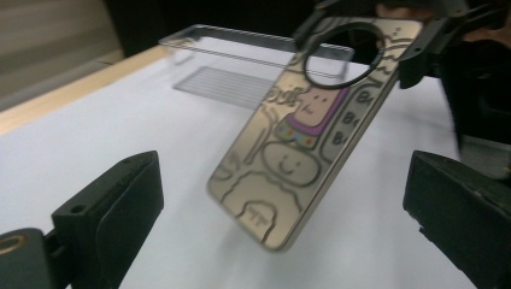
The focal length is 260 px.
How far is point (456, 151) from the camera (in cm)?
31.2
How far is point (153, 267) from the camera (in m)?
0.198
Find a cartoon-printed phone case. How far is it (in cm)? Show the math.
Location: (275, 171)
Edges: (242, 224), (375, 19)
Size in the image = √((375 - 242)² + (224 - 19)²) = 244 px
Real size ≈ 16.8 cm
Depth = focal length × real size / size in the image = 260 × 16.8 / 244 = 17.9 cm
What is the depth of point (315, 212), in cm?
24.0
